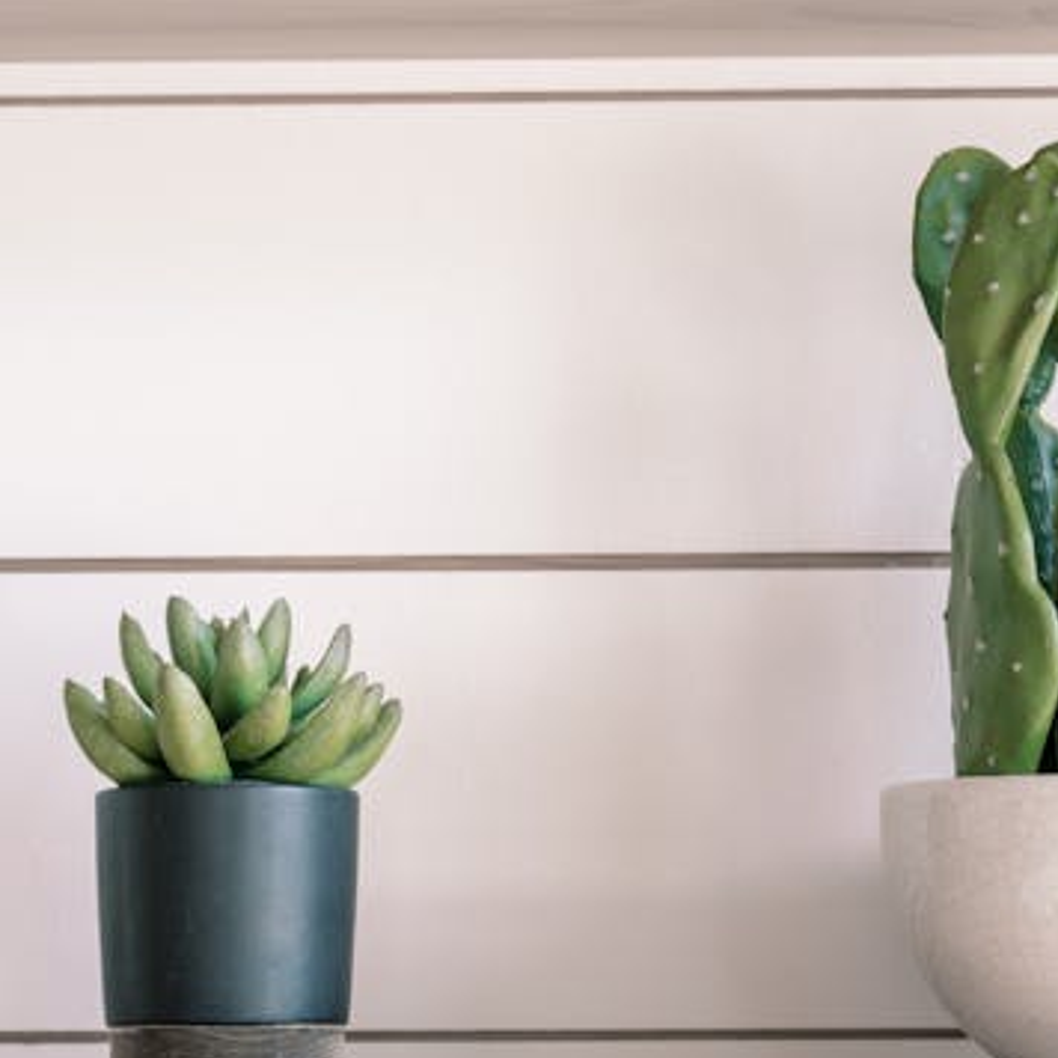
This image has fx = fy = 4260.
1. Determine the length of the green succulent leaf at (188,729). A rough figure will do. Write numbers in words.
Four centimetres.
2. From this vantage point, how far off is the green succulent leaf at (188,729)? A rough figure will do. Write numbers in words.
One hundred thirty centimetres.
3. Looking at the dark teal pot at (227,904), how wide is it? A rough figure will do. Write numbers in words.
Eight centimetres.
4. Give me the width of the green succulent leaf at (188,729), please. A rough figure will do. Write numbers in words.
Two centimetres.
5. distance camera the dark teal pot at (227,904)
A rough figure will do. Write numbers in words.
One hundred thirty centimetres.
